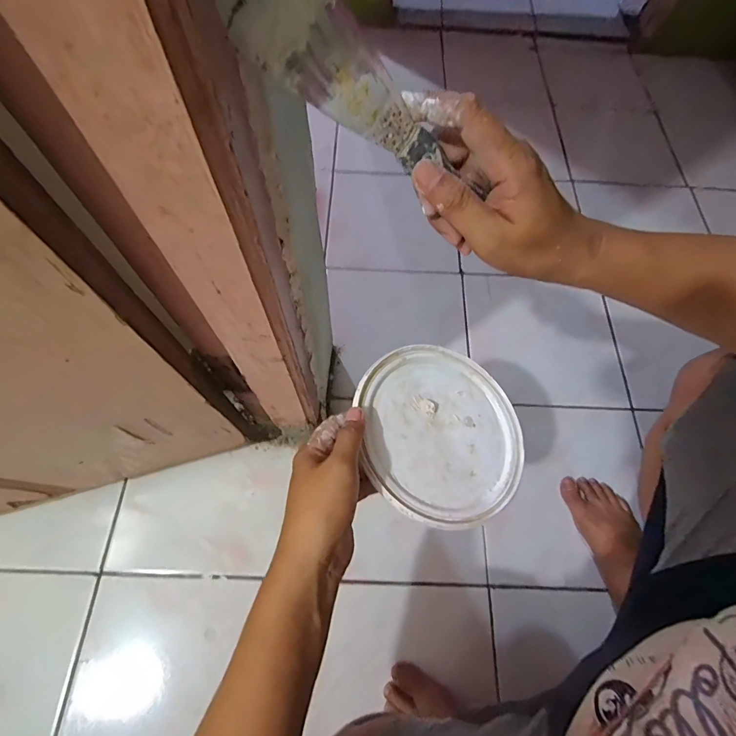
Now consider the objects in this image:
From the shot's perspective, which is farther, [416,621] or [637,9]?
[637,9]

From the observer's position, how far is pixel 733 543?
35.3 cm

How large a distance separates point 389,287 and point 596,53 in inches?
45.13

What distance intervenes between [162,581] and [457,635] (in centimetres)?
46.1

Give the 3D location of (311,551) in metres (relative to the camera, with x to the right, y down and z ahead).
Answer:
(-0.040, 0.128, 0.272)

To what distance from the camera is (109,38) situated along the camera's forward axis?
0.485 ft

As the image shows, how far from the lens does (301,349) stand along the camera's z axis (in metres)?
0.438

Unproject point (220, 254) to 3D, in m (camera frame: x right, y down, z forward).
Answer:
(-0.097, -0.075, 0.256)

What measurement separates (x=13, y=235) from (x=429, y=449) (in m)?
0.329

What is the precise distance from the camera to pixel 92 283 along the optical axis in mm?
248

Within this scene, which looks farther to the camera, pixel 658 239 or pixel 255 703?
pixel 658 239

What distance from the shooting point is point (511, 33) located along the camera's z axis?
1.313 metres

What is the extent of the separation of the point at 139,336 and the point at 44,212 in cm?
10.5

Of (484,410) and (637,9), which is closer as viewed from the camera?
(484,410)

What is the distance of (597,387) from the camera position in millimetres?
764

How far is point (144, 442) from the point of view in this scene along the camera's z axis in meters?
0.488

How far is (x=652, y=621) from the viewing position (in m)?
0.487

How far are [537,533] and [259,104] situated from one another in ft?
2.308

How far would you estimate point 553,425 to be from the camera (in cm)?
73.8

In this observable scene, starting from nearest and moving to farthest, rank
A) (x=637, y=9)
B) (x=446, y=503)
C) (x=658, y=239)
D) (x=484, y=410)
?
(x=658, y=239) < (x=446, y=503) < (x=484, y=410) < (x=637, y=9)

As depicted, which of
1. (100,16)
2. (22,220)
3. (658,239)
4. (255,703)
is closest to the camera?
(100,16)

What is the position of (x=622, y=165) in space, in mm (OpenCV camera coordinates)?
(766, -609, 1177)

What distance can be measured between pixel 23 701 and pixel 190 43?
2.690 feet
